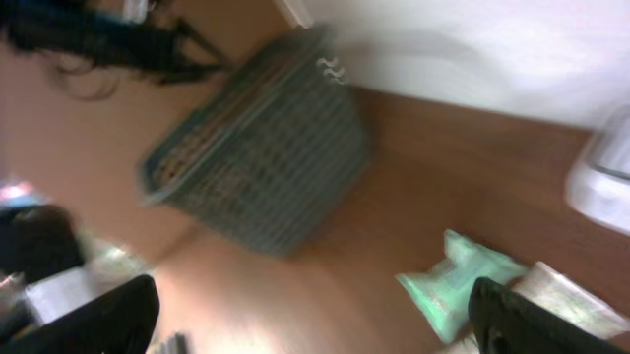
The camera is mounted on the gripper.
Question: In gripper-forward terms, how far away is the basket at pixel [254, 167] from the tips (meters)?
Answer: Roughly 0.381 metres ahead of the tips.

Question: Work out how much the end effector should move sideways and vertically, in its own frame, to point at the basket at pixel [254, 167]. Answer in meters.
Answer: Move the gripper 0.091 metres to the left and 0.122 metres down.

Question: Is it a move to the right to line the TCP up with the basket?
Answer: No

